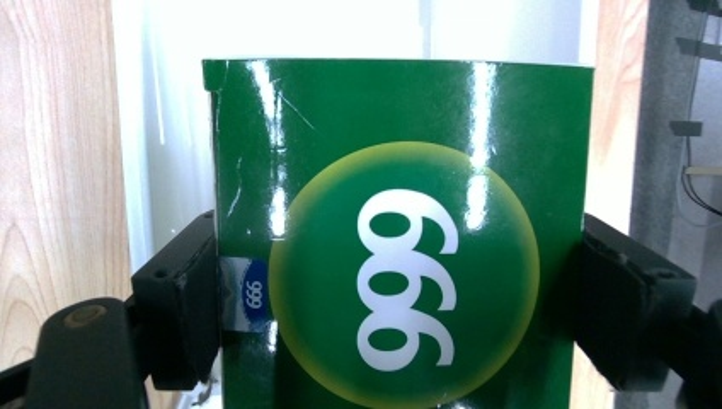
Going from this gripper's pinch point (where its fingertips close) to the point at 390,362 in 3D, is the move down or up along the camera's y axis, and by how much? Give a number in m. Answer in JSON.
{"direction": "down", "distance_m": 0.027}

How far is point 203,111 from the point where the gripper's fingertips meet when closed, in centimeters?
17.7

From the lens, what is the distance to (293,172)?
73 millimetres

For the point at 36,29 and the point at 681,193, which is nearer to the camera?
the point at 36,29

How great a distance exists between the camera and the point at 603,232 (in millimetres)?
79

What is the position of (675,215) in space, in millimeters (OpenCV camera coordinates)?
(1001, 37, 1167)

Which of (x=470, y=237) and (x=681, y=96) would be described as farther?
(x=681, y=96)

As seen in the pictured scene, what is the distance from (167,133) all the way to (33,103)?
0.07m

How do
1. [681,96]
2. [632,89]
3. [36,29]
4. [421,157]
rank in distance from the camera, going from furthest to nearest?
[681,96]
[632,89]
[36,29]
[421,157]

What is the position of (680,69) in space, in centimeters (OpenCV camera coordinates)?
(96.4, -40.7, 110.8)

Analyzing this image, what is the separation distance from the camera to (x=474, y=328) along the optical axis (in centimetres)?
7.8

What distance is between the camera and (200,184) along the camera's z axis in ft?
0.79

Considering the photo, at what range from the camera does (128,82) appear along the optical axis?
0.22 m

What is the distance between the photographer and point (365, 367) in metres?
0.08

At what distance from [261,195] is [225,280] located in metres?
0.02

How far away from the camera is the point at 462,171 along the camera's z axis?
7.4cm

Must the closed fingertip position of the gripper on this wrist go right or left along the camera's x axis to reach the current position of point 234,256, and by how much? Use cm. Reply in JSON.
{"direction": "left", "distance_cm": 3.5}

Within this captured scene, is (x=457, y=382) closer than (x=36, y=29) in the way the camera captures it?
Yes

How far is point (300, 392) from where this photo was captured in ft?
0.26

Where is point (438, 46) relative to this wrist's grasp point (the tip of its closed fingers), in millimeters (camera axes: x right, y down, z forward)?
(49, -122, 158)

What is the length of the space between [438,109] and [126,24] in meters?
0.23

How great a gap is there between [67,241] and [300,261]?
223 mm

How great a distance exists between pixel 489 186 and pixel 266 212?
4.5 cm

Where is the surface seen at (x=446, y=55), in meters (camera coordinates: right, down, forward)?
(0.064, -0.110, 0.273)

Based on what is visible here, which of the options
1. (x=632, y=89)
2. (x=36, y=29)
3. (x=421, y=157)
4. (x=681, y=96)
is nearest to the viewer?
(x=421, y=157)

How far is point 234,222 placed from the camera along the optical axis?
0.245 ft

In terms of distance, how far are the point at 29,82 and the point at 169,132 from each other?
0.08 metres
